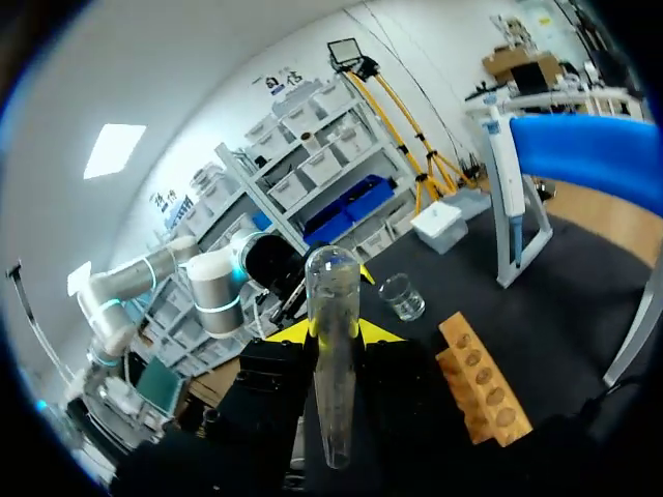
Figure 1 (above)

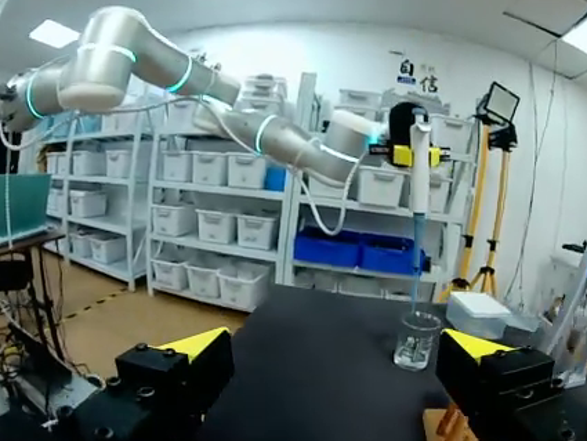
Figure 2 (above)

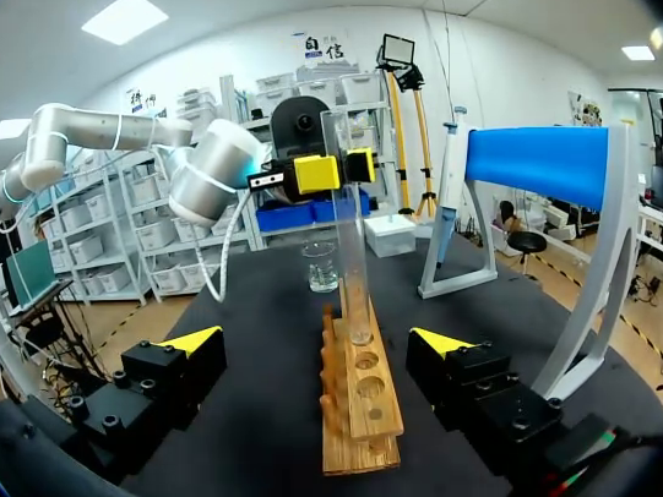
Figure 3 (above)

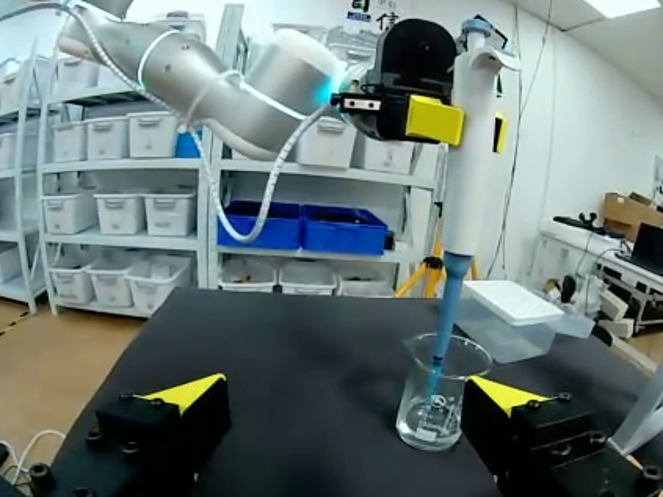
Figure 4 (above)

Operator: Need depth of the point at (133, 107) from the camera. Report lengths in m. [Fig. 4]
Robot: 1.76
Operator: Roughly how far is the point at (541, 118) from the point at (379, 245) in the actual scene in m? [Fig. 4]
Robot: 1.87
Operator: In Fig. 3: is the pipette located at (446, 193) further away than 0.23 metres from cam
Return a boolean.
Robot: true
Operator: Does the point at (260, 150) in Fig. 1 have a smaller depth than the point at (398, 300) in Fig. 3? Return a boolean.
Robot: false
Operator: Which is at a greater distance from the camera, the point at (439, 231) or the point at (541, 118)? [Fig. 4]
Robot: point at (541, 118)
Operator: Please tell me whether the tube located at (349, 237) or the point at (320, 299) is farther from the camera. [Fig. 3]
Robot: point at (320, 299)
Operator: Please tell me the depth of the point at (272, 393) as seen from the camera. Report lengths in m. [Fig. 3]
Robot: 0.27
